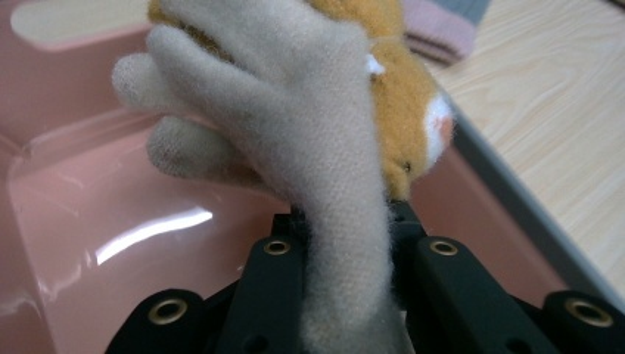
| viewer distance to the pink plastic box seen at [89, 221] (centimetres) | 17 |
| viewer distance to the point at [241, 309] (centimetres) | 6 |
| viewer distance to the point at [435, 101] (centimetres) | 9 |
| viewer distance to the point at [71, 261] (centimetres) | 16 |
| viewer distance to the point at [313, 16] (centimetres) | 8 |
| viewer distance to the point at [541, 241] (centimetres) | 12 |
